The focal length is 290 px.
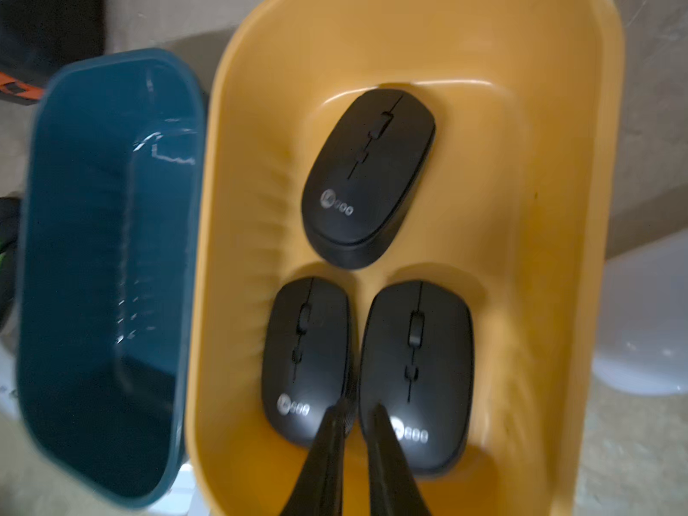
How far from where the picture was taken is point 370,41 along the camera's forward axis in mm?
152

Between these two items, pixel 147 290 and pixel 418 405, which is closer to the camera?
pixel 418 405

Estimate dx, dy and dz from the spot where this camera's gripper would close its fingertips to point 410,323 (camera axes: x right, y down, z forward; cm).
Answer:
(3.1, -1.9, 5.4)

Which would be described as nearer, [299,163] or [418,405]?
[418,405]

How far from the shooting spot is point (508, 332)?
0.491 feet

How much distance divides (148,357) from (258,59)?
0.781 ft

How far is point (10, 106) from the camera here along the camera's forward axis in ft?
1.15

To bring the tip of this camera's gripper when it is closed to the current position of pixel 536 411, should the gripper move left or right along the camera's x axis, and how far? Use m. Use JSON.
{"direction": "right", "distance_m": 0.075}

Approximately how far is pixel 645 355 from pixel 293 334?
163mm

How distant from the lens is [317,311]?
6.68 inches

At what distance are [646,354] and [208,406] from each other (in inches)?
7.93

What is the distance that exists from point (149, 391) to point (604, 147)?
1.066 ft

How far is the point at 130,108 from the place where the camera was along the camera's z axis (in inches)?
8.68

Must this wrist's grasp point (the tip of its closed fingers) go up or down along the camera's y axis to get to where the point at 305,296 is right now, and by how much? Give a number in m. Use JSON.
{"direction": "up", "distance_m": 0.029}

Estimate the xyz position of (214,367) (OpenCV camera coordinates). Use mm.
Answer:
(-68, 54, 155)

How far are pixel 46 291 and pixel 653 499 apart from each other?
387 millimetres

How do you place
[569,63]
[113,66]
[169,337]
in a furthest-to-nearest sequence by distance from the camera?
[169,337]
[113,66]
[569,63]

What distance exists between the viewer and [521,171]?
0.15m

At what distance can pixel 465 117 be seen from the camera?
6.19 inches

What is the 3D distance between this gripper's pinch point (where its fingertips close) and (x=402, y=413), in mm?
57

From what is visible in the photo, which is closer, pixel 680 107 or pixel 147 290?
pixel 680 107

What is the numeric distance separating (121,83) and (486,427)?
0.976 feet

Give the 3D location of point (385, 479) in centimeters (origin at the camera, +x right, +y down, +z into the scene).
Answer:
(0.9, 4.7, 6.6)

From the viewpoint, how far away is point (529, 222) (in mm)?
142

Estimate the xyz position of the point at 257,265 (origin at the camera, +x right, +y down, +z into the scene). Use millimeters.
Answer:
(-53, 4, 179)

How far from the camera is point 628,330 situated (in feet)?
0.39

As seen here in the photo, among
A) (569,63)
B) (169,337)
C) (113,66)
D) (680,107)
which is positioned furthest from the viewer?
(169,337)
